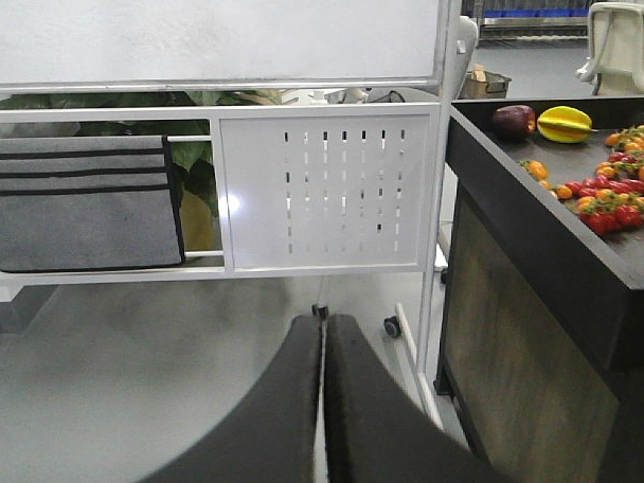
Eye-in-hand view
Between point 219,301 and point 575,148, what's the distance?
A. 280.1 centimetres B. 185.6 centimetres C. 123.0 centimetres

C.

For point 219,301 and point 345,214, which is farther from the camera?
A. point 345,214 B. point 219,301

B.

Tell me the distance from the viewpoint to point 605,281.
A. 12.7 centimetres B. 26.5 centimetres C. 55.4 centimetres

C.

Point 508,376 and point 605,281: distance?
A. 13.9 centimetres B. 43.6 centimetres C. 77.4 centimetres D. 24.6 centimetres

B.

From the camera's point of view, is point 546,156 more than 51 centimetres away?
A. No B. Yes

B.

